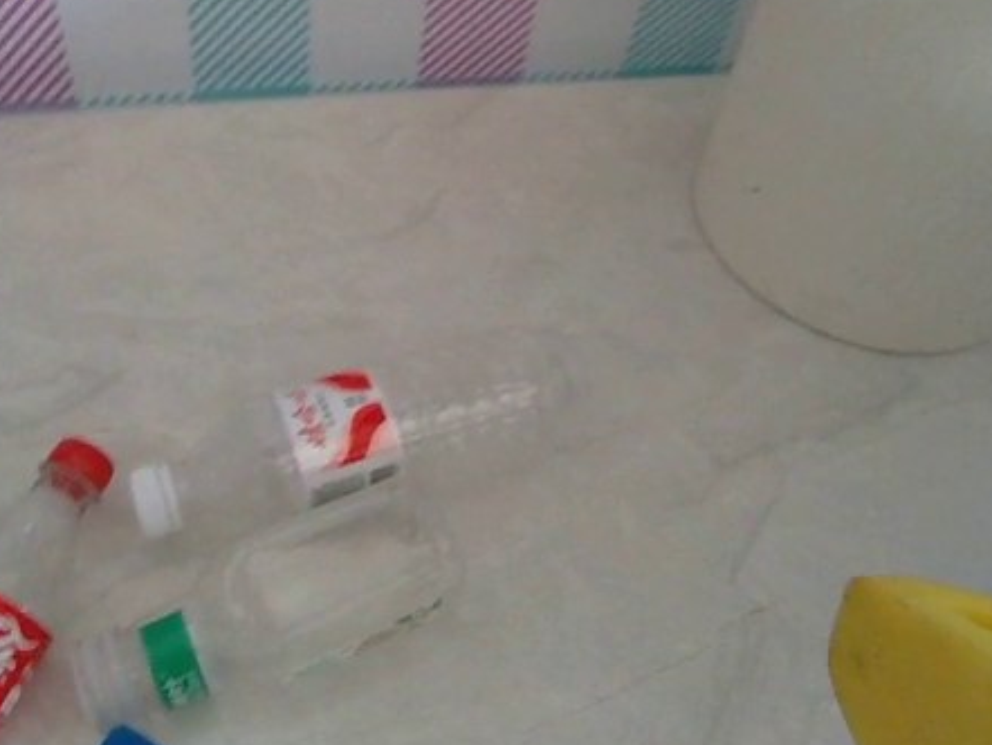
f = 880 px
Would shoving the red-capped bottle at <72, 474> leftward bring it closer to the middle of the picture?
Options: yes | no
no
When passing the green-labelled bottle at <268, 615> over to the red-capped bottle at <72, 474>, does the object travel leftward in the photo?
Options: yes | no
yes
If you slide a card upward over the picture from the bottom, which of the red-capped bottle at <72, 474> or the green-labelled bottle at <268, 615> disappears sooner?
Options: the green-labelled bottle | the red-capped bottle
the green-labelled bottle
Which is safer from a crop that removes the bottom part of the photo, the green-labelled bottle at <268, 615> or the red-capped bottle at <72, 474>?
Options: the red-capped bottle | the green-labelled bottle
the red-capped bottle
Ignoring the half of the frame that the green-labelled bottle at <268, 615> is missing from, which half remains to look at, left or right?
Options: left | right
left
